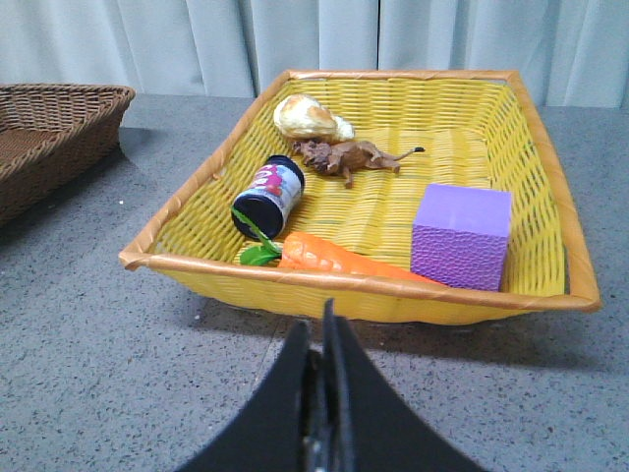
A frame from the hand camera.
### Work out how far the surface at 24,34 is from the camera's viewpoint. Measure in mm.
819

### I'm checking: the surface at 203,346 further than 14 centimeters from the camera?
yes

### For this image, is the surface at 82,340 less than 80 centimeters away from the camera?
yes

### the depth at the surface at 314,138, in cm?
50.9

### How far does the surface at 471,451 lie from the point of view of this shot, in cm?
26.5

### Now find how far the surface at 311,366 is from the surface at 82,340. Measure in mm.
308

